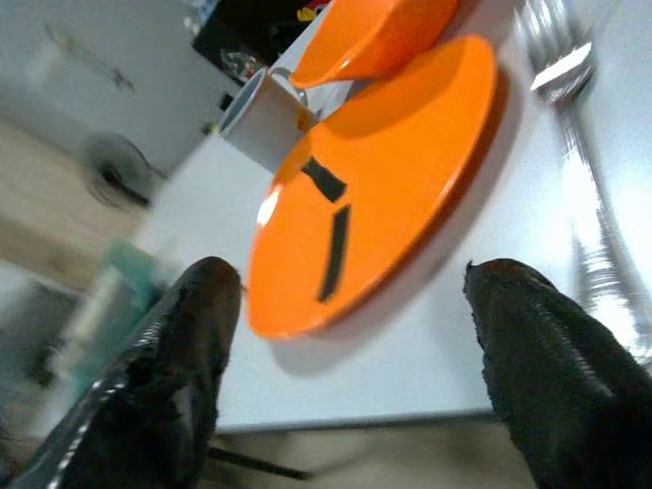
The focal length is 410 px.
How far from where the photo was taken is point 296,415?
0.229 m

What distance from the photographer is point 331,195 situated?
317 mm

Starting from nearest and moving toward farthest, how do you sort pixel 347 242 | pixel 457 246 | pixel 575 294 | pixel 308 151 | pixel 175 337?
pixel 175 337, pixel 575 294, pixel 457 246, pixel 347 242, pixel 308 151

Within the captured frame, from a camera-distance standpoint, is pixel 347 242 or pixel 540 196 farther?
pixel 347 242

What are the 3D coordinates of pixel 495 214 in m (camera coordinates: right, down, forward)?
(0.076, -0.013, 0.184)

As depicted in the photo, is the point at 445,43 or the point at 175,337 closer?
the point at 175,337

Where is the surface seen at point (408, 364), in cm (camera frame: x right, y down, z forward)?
(3.7, 5.4, 18.5)

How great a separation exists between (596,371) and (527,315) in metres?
0.014

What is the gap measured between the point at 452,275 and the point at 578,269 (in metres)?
0.054

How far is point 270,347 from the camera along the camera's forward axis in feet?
0.936

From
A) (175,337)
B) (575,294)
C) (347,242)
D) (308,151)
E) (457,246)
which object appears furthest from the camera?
(308,151)

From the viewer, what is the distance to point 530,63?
208mm

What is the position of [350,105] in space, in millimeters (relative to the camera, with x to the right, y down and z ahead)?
(22, -115, 348)

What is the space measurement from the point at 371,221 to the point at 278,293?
0.298 ft

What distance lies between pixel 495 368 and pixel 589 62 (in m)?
0.163

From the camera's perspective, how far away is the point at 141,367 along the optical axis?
0.063 meters

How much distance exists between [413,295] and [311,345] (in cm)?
7.8

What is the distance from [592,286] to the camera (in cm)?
13.6

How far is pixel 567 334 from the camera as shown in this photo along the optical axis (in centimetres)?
6.6

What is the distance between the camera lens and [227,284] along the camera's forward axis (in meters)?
0.093

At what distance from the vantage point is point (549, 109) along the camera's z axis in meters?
0.186

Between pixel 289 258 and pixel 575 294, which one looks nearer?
pixel 575 294

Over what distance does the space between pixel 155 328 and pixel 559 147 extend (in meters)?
0.173
